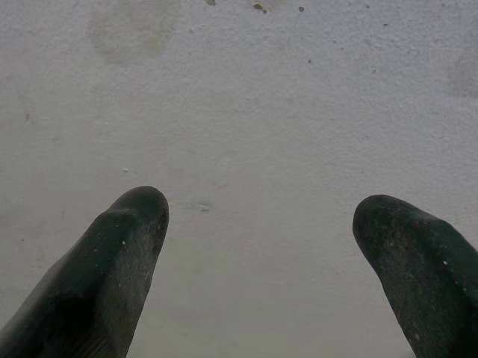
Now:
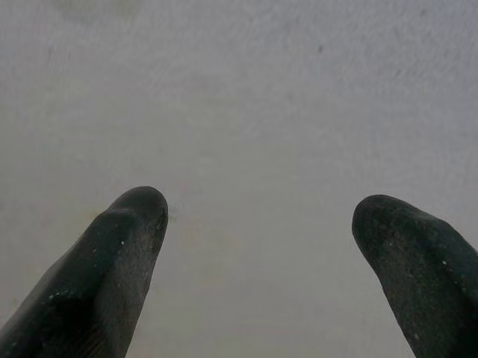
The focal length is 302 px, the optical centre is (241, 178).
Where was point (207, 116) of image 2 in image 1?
[225, 124]
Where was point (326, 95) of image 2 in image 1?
[319, 97]
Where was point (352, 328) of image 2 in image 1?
[370, 290]
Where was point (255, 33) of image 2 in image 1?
[256, 56]
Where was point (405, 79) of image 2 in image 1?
[380, 76]
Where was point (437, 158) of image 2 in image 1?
[417, 136]
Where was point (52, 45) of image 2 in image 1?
[98, 84]
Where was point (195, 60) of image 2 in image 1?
[211, 81]
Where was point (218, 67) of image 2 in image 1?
[230, 85]
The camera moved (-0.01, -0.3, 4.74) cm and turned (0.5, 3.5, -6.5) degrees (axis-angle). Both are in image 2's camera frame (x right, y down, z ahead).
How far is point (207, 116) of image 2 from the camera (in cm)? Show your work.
Match in image 1: (225, 124)
Lens distortion: small
Without the rotation = (225, 124) rotated by (-0.5, -3.5, 6.5) degrees = (213, 124)
Parallax in y = 124 − 116 = 8 px, too small to triangulate
Depth by eye ≈ 20.2 cm
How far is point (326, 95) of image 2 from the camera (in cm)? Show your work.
Match in image 1: (319, 97)
Lens distortion: small
Without the rotation = (319, 97) rotated by (-0.5, -3.5, 6.5) degrees = (308, 109)
Parallax in x = 308 − 326 = -18 px
Pixels from centre = 308 − 241 = 67 px
Depth = (focal length × move right − pixels from centre × move ahead) ÷ parallax = (302 × (-0.01) − 67 × 4.74) ÷ (-18) = (-3.02 − 317.58) ÷ (-18) = -320.6 ÷ (-18) = 17.8 cm
